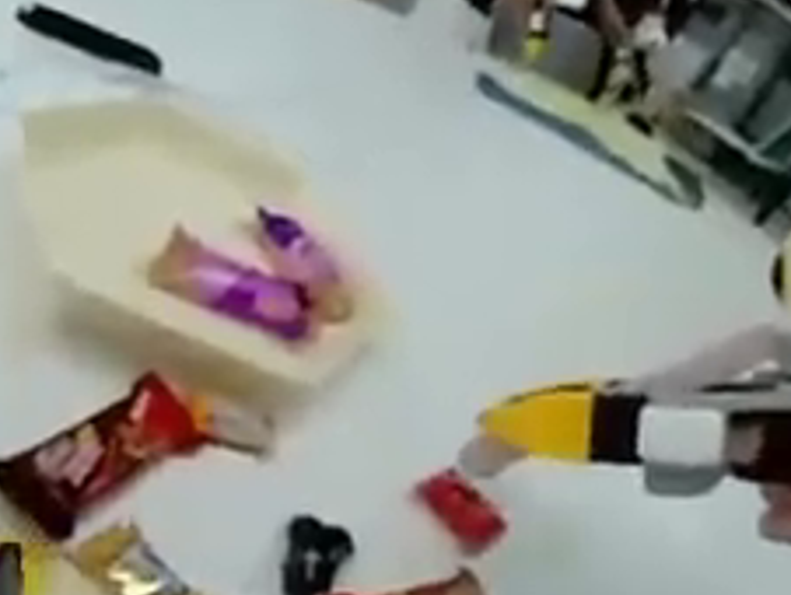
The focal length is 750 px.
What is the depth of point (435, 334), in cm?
45.8
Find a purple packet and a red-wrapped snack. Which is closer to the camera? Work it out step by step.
Purple packet: at (225, 285), depth ≈ 34.2 cm
Red-wrapped snack: at (71, 474), depth ≈ 21.4 cm
Depths: 21.4 < 34.2
Closer to the camera: red-wrapped snack
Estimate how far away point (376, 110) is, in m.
0.77
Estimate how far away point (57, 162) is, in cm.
35.3
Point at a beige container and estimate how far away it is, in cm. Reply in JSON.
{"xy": [117, 176], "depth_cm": 38.2}
